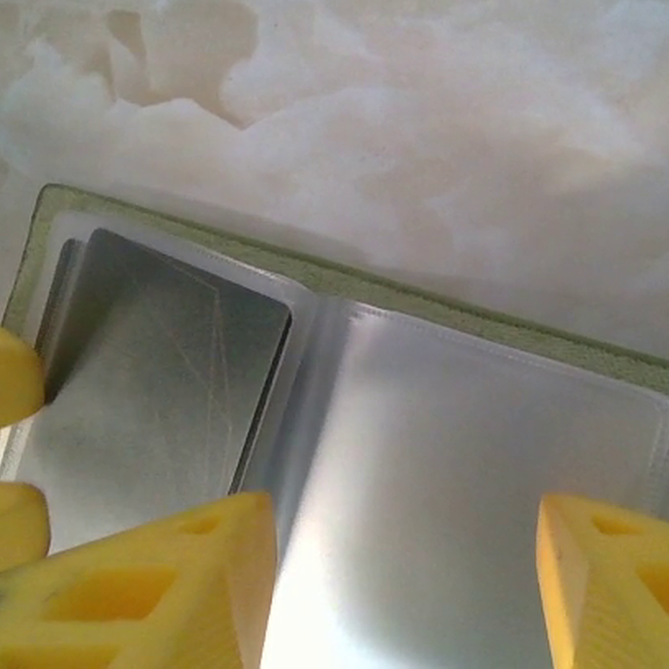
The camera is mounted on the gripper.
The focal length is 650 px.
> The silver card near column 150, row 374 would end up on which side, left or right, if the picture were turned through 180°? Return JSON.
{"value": "right"}
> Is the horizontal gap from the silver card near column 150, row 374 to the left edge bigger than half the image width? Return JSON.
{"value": "no"}
